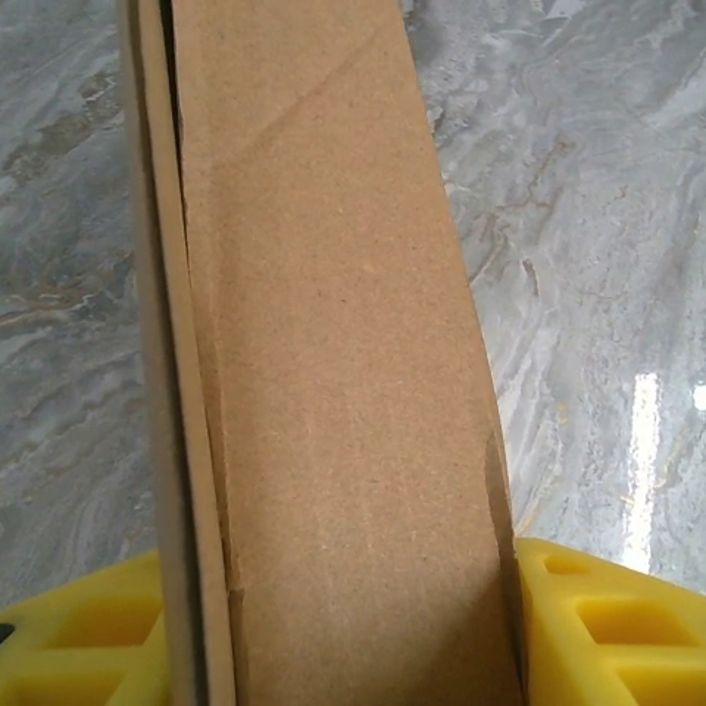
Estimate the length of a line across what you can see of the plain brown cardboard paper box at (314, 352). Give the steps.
Real size ~ 4.9 cm
Edge pixels: (145, 366), (479, 339)
Size in pixels = sqrt((479 - 145)**2 + (366 - 339)**2) = 335 px
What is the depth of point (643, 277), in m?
0.331
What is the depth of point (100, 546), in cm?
26.2
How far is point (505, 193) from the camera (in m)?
0.351
